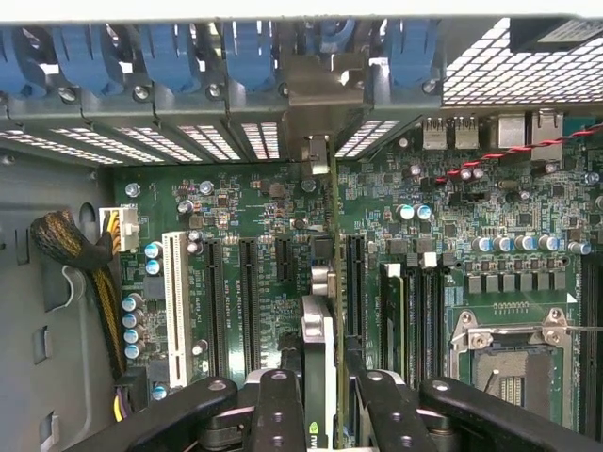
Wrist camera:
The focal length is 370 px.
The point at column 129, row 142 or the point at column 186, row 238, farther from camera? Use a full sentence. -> Between the point at column 129, row 142 and the point at column 186, row 238, the greater distance from the camera belongs to the point at column 186, row 238.
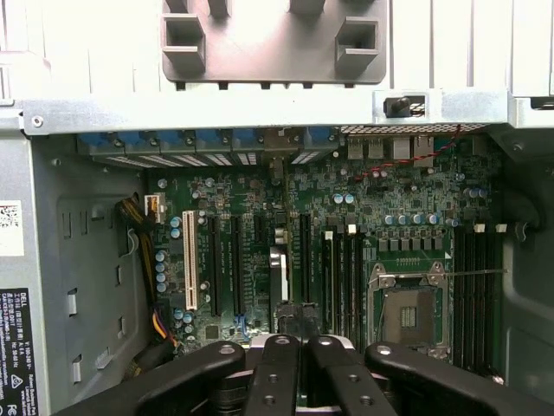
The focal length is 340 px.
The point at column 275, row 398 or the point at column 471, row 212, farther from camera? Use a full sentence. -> Between the point at column 275, row 398 and the point at column 471, row 212, the greater distance from the camera belongs to the point at column 471, row 212.
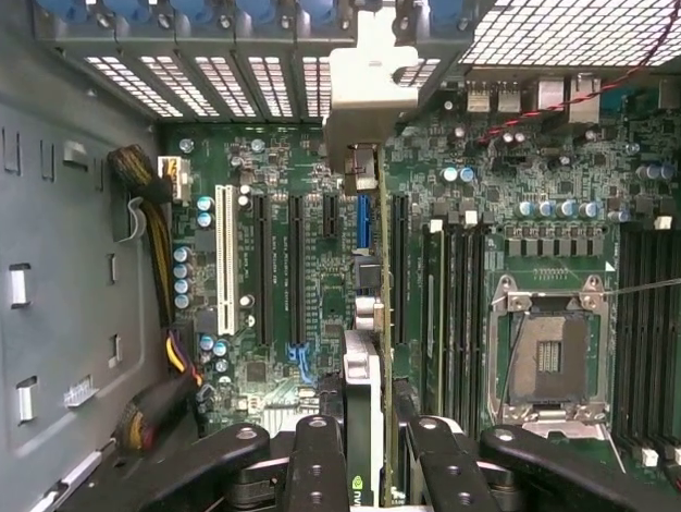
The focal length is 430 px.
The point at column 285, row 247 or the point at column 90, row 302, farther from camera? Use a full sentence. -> Between the point at column 285, row 247 and the point at column 90, row 302, the greater distance from the camera belongs to the point at column 285, row 247.
